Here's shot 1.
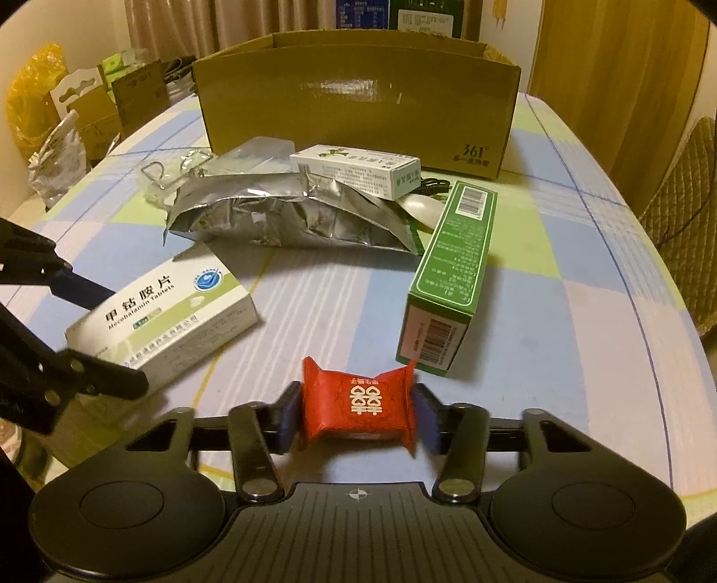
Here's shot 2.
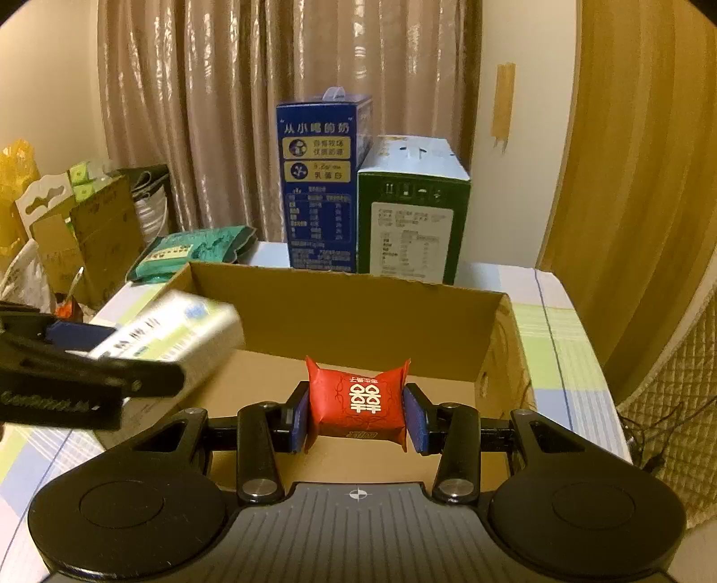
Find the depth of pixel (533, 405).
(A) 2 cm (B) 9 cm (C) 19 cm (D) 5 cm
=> (C) 19 cm
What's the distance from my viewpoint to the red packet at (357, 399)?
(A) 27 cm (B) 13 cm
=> (B) 13 cm
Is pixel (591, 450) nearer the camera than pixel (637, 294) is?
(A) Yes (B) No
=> (A) Yes
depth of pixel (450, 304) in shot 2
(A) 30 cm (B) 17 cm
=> (A) 30 cm
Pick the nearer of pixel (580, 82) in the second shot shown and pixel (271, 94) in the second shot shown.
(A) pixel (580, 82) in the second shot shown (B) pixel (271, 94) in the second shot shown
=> (A) pixel (580, 82) in the second shot shown
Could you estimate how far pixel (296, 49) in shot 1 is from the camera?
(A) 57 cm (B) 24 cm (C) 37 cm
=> (B) 24 cm
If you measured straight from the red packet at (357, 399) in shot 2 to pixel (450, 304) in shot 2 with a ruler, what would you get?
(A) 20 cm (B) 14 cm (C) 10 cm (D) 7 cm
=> (A) 20 cm
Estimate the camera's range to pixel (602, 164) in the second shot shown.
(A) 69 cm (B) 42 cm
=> (B) 42 cm
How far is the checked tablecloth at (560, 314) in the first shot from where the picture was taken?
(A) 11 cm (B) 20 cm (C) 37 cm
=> (B) 20 cm
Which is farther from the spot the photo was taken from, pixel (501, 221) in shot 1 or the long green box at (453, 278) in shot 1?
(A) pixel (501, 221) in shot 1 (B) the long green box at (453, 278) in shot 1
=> (A) pixel (501, 221) in shot 1
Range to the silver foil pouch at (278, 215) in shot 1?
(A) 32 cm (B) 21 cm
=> (B) 21 cm
